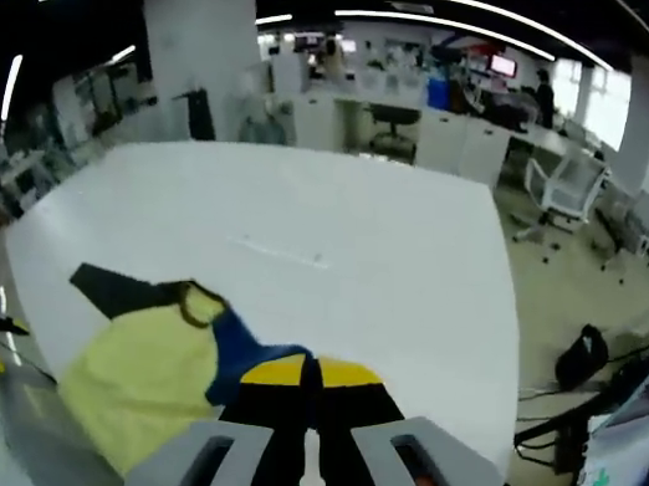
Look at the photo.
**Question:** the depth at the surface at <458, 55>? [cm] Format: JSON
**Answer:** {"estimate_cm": 399.1}

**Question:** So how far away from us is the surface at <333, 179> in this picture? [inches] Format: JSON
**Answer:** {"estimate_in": 34.9}

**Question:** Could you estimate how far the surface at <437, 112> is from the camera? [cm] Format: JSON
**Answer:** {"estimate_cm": 184.1}

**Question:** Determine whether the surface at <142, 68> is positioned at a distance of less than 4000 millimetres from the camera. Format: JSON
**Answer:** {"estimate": true}

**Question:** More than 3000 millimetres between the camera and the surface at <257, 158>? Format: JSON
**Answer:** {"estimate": false}

